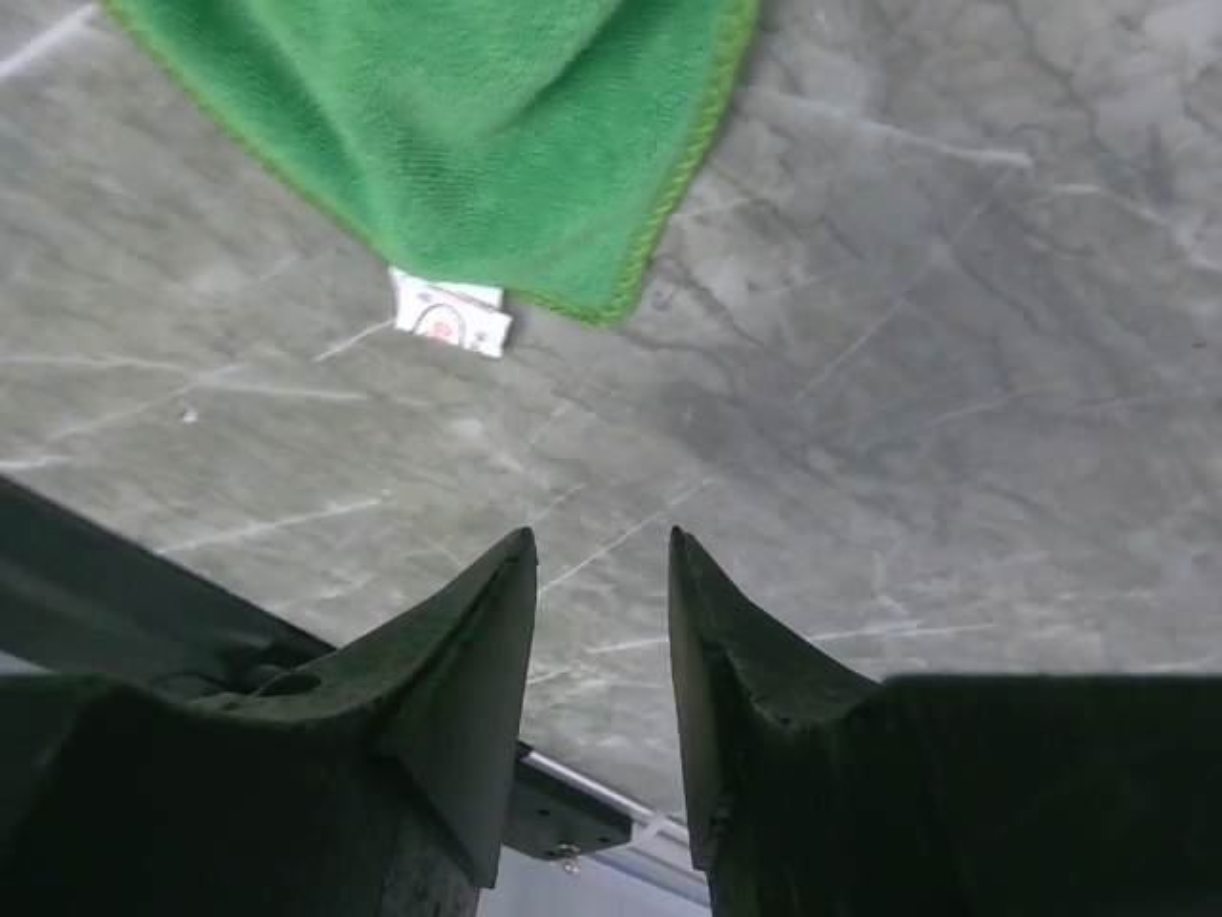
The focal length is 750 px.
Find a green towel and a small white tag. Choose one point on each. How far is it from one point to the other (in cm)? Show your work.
Green towel: pixel (510, 144), depth ~ 13.4 cm
Small white tag: pixel (455, 314), depth ~ 16.9 cm
Difference across the image ~ 3.0 cm
Depth difference = 16.9 - 13.4 = 3.5 cm
Total distance = sqrt(difference across the image**2 + depth difference**2) = sqrt(3.0**2 + 3.5**2) = 4.6 cm
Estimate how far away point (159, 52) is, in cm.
13.2
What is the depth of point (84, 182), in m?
0.16
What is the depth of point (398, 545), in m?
0.23
